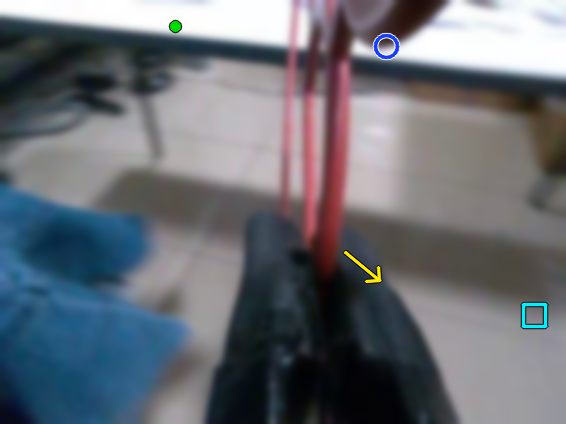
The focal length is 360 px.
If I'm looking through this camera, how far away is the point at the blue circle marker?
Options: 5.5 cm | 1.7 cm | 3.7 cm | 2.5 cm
5.5 cm
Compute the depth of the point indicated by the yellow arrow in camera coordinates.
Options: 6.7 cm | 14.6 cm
6.7 cm
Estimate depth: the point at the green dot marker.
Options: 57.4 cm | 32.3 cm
32.3 cm
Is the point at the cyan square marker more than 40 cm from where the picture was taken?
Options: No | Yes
Yes
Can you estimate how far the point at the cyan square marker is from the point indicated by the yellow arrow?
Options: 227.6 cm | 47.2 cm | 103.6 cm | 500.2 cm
103.6 cm
